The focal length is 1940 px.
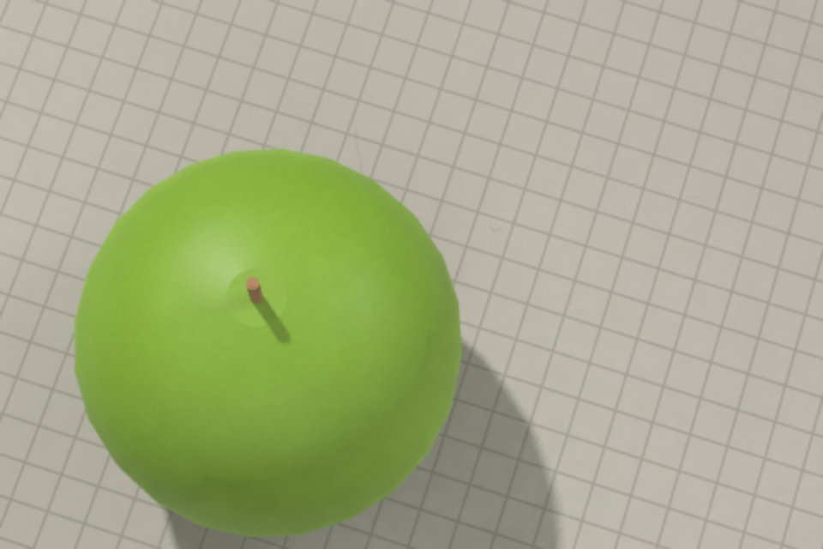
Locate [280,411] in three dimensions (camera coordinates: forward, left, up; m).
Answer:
(0.367, 0.025, -0.026)

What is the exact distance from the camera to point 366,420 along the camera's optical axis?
1.226ft

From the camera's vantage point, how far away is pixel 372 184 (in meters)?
0.396

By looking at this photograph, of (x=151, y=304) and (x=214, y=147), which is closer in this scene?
(x=151, y=304)

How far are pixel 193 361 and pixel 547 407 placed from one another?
102mm

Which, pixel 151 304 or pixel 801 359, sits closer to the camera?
pixel 151 304

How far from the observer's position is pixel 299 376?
0.367m

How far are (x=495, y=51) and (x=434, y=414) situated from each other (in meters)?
0.109

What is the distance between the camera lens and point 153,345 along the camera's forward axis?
37.1 centimetres

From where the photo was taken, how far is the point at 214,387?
367 millimetres

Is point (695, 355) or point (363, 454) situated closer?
point (363, 454)

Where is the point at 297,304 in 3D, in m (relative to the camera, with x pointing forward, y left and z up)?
(0.368, 0.022, -0.006)

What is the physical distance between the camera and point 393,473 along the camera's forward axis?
1.273 ft

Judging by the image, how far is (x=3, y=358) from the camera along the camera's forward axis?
44.1cm

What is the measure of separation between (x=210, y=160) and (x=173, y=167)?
0.058 m

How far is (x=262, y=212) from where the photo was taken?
0.376 metres

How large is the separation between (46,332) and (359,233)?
9.9 cm

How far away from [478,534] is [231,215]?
0.101 meters

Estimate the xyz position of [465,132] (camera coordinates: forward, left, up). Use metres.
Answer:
(0.455, -0.013, 0.033)

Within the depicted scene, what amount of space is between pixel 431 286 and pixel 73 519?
0.105 meters

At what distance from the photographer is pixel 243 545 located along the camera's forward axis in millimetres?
430
